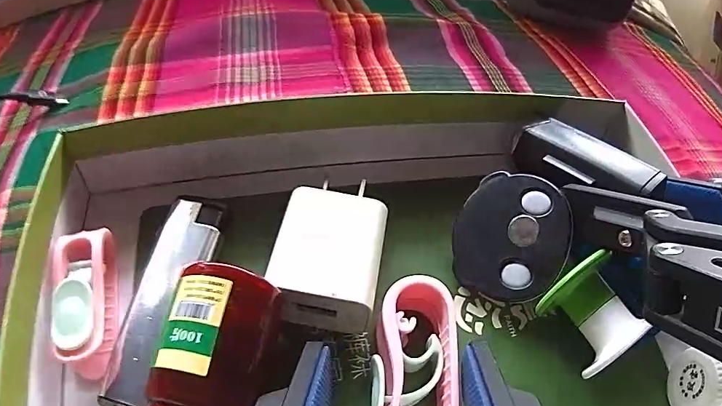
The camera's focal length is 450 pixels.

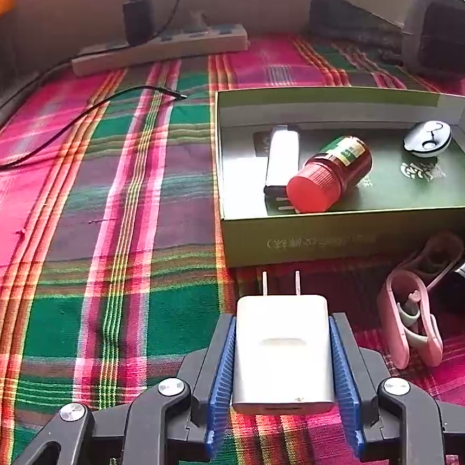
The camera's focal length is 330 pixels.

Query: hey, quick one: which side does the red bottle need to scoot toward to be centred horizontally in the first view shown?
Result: right
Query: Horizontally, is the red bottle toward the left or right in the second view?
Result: right
